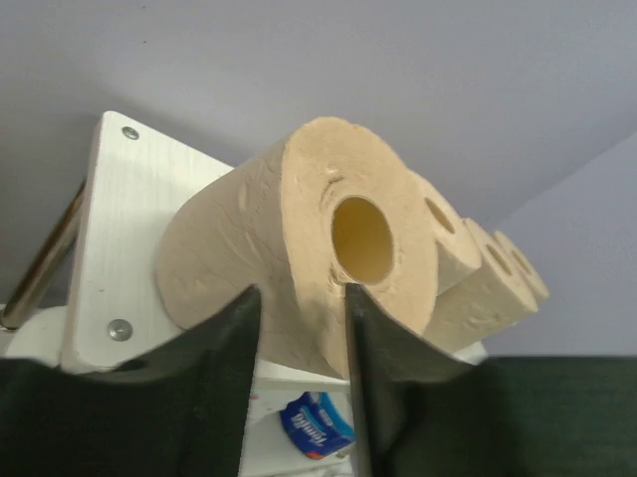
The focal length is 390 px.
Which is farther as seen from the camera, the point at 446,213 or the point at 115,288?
the point at 446,213

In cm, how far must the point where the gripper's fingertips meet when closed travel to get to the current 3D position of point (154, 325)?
10.2

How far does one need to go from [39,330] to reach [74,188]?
0.405ft

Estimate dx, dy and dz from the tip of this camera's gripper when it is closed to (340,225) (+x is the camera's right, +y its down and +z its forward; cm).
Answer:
(1.6, -2.7, 3.0)

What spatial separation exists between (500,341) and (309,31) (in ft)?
1.781

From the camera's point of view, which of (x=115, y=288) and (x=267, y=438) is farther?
(x=267, y=438)

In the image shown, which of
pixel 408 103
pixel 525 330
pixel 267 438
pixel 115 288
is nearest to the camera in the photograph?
pixel 115 288

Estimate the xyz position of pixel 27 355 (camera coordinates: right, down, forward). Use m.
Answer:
(-0.232, 0.088, 0.304)

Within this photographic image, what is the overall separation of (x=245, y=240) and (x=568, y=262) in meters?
0.595

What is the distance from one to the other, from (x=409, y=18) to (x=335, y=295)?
277mm

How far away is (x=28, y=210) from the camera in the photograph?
0.343 meters

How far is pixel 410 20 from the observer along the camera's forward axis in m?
0.320

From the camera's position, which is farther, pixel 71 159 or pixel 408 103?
pixel 408 103

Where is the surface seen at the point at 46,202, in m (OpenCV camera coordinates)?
(-0.245, -0.037, 0.342)

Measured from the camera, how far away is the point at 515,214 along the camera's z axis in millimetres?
658

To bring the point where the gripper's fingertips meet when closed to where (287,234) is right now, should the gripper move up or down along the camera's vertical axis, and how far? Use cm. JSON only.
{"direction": "up", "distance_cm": 2.2}

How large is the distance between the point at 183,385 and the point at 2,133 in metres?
0.327

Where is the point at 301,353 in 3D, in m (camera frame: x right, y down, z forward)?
(-0.008, 0.040, 0.142)

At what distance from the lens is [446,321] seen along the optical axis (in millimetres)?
391

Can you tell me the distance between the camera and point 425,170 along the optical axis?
1.620 ft

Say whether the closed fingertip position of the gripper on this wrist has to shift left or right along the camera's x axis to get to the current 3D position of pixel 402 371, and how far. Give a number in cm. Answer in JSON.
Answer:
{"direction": "right", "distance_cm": 2.1}

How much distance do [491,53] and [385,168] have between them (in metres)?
0.280

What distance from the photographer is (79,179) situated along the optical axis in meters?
0.334

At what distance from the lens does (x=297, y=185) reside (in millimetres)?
139

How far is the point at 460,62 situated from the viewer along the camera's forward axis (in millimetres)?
373

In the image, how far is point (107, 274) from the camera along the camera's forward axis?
0.204 metres

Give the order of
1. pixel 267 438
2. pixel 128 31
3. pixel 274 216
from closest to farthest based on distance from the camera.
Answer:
pixel 274 216, pixel 128 31, pixel 267 438
